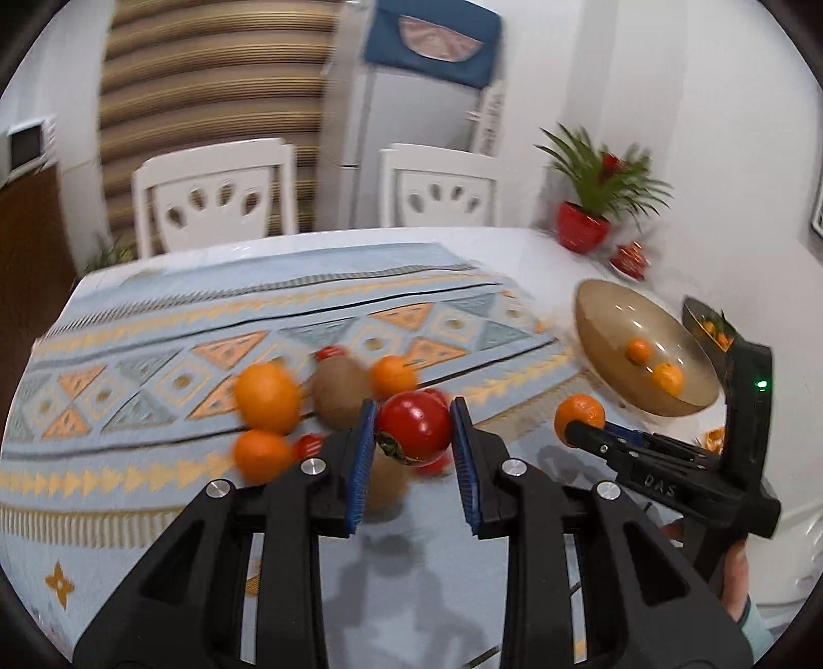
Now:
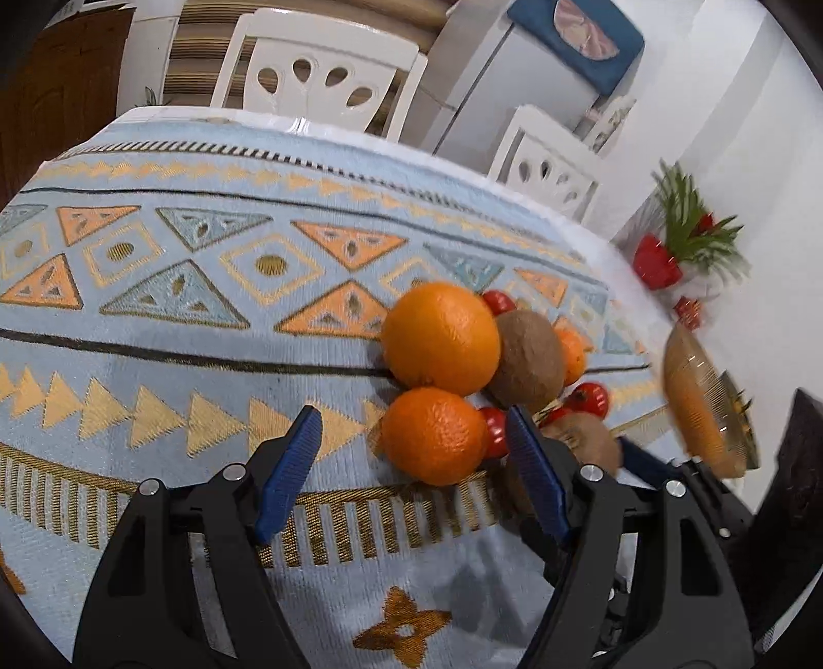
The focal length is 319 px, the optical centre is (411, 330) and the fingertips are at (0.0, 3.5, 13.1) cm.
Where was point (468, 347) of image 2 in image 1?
[268, 401]
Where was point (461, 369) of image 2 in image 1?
[267, 416]
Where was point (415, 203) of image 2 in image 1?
[281, 295]
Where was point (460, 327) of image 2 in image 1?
[260, 391]
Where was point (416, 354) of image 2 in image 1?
[244, 413]
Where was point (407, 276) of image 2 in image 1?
[267, 358]
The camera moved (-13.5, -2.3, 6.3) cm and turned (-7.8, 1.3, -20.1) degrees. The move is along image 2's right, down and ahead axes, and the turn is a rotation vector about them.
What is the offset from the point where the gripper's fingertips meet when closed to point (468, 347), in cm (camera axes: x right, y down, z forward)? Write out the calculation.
Match in image 1: (268, 401)
Lens distortion: too large to triangulate
Depth ≈ 13.5 cm
Right of the camera = (x − centre x) × depth ÷ focal length = (468 − 411) × 13.5 ÷ 319 = 2.4 cm
Down from the camera = (y − centre y) × depth ÷ focal length = (347 − 330) × 13.5 ÷ 319 = 0.7 cm
Offset = (right, down, depth) − fingertips = (2.4, 0.7, 13.5) − (0.0, 3.5, 13.1) = (2.4, -2.8, 0.4) cm
Is that point where the fingertips would close? no
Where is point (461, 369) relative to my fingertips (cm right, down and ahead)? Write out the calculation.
Match in image 1: (267, 416)
Lens distortion: too large to triangulate
Depth ≈ 13.6 cm
Right of the camera = (x − centre x) × depth ÷ focal length = (461 − 411) × 13.6 ÷ 319 = 2.1 cm
Down from the camera = (y − centre y) × depth ÷ focal length = (369 − 330) × 13.6 ÷ 319 = 1.7 cm
Offset = (right, down, depth) − fingertips = (2.1, 1.7, 13.6) − (0.0, 3.5, 13.1) = (2.1, -1.8, 0.5) cm
Is that point where the fingertips would close? maybe
